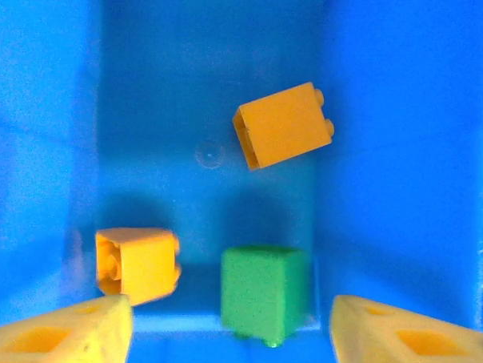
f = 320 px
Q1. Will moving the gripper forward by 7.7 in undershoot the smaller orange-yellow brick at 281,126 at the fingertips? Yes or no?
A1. No

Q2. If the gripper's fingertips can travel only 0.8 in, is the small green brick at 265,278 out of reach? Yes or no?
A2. Yes

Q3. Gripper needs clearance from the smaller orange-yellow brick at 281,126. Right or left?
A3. Left

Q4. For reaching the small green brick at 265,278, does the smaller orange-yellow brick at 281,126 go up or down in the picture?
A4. Down

